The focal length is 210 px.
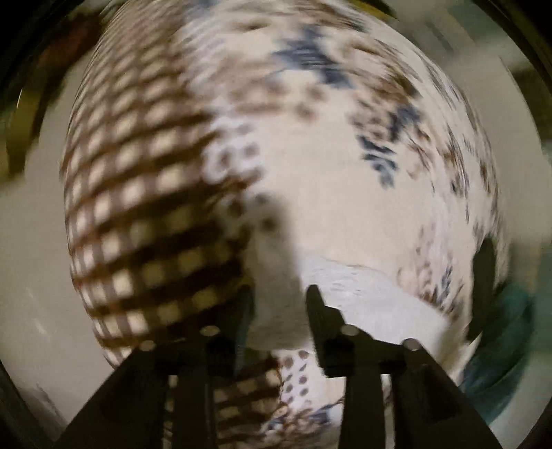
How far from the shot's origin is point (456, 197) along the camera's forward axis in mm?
240

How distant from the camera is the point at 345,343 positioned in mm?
71

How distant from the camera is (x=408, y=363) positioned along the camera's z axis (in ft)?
0.177
